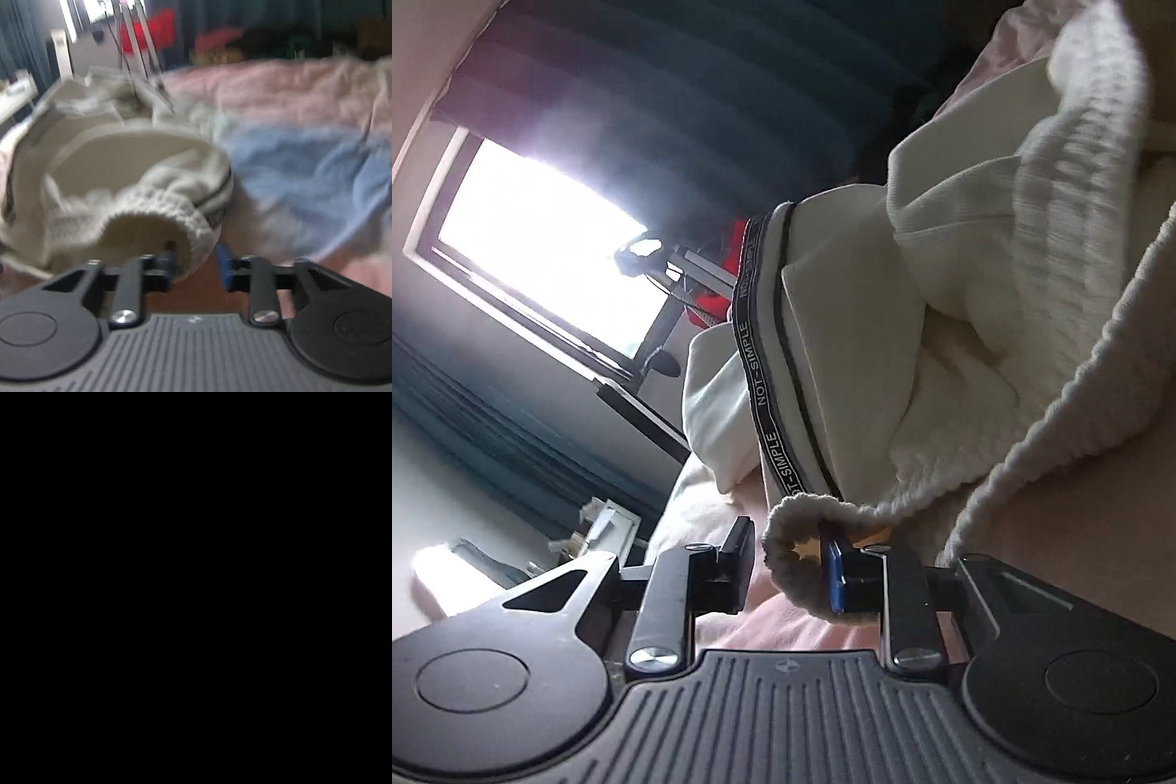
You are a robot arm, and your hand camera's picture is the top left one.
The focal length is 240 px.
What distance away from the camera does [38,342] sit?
4.2 centimetres

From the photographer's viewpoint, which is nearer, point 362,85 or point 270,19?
point 362,85

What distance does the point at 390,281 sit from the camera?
16.2cm

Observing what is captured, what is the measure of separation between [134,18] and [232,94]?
3.073 ft

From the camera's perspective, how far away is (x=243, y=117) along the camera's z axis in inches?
15.06

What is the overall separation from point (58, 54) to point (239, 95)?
1034 millimetres

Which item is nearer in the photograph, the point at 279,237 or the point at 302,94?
the point at 279,237

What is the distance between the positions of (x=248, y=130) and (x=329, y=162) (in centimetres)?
13.4

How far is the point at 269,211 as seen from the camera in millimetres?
235

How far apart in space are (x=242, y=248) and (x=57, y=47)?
49.45 inches

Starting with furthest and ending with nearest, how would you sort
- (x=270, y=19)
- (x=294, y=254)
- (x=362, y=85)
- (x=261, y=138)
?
(x=270, y=19)
(x=362, y=85)
(x=261, y=138)
(x=294, y=254)

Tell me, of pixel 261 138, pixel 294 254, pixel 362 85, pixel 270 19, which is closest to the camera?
pixel 294 254

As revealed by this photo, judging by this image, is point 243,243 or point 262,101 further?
point 262,101

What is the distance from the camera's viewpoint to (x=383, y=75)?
41.4 cm

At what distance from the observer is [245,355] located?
44mm

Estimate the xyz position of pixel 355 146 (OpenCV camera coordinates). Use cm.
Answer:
(22.8, -6.9, 28.7)

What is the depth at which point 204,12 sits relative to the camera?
117.6 cm

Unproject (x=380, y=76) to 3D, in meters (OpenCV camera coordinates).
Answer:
(0.457, -0.297, 0.414)

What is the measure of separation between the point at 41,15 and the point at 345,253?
2.108 metres

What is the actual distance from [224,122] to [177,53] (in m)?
1.227

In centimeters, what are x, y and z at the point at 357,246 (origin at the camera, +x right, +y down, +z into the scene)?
(15.5, 4.9, 19.2)

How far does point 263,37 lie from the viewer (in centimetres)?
110.0

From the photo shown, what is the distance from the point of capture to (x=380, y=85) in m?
0.392
